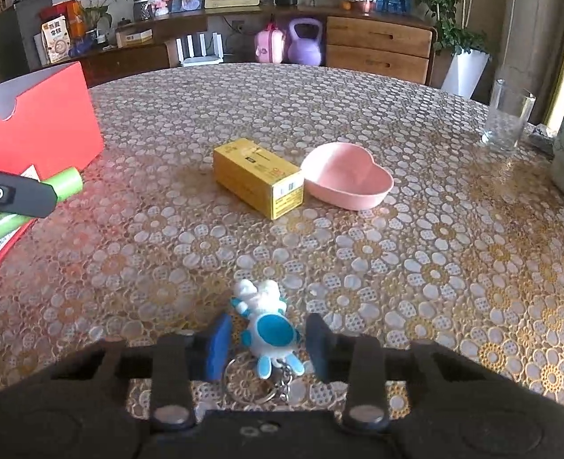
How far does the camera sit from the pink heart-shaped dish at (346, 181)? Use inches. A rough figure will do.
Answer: 10
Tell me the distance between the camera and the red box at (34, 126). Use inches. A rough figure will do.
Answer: 9
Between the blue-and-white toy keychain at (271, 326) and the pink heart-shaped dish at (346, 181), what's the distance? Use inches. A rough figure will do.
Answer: 6
